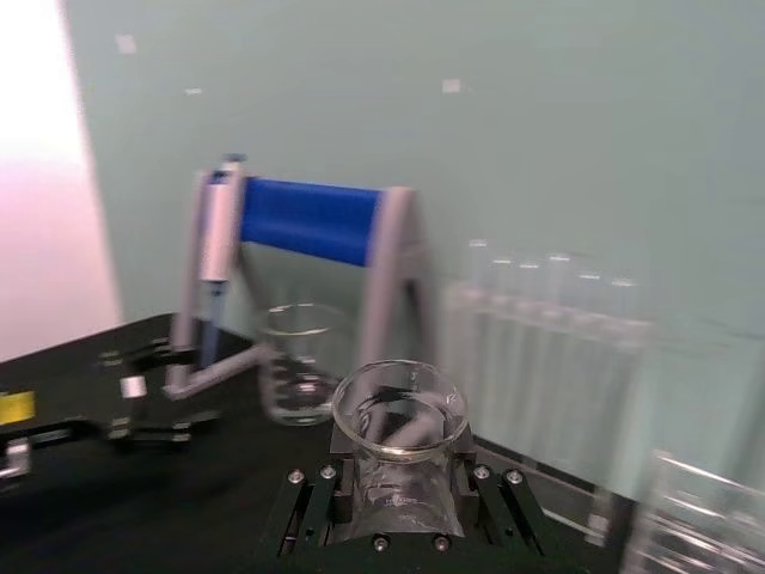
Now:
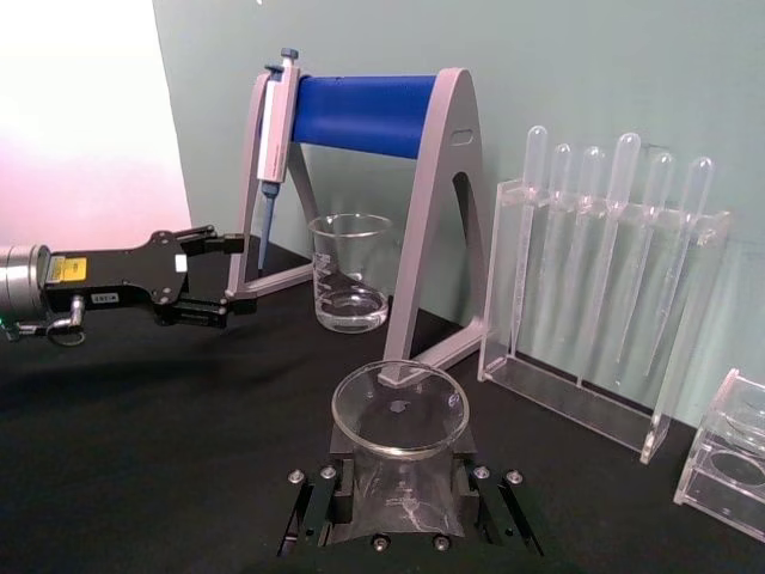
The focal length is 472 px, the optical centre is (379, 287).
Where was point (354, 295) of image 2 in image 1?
[306, 384]
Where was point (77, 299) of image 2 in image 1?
[18, 443]
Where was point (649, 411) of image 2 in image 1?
[590, 488]
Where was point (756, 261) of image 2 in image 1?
[669, 355]
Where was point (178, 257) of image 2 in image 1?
[134, 379]
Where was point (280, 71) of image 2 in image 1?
[226, 175]
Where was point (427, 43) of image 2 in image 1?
[368, 149]
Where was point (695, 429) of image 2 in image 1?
[633, 502]
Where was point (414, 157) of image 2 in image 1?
[363, 264]
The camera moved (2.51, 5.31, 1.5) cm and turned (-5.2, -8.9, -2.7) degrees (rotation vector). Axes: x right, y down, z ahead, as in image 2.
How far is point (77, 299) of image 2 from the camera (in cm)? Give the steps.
Same point in image 1: (18, 443)
Lens distortion: small
Without the rotation = (18, 443) rotated by (5.2, 8.9, 2.7) degrees = (124, 371)
Disparity in y = 371 − 299 = 72 px
Pixels from centre = 371 − 287 = 84 px
Depth = (focal length × move down − pixels from centre × move ahead) / disparity = (472 × 5.31 − 84 × 1.5) / 72 = (2506.32 − 126) / 72 = 2380.32 / 72 = 33.1 cm
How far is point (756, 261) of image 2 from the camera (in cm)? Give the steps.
Same point in image 1: (669, 355)
Lens distortion: small
Without the rotation = (669, 355) rotated by (5.2, 8.9, 2.7) degrees = (774, 334)
Disparity in y = 334 − 261 = 73 px
Pixels from centre = 334 − 287 = 47 px
Depth = (focal length × move down − pixels from centre × move ahead) / disparity = (472 × 5.31 − 47 × 1.5) / 73 = (2506.32 − 70.5) / 73 = 2435.82 / 73 = 33.4 cm
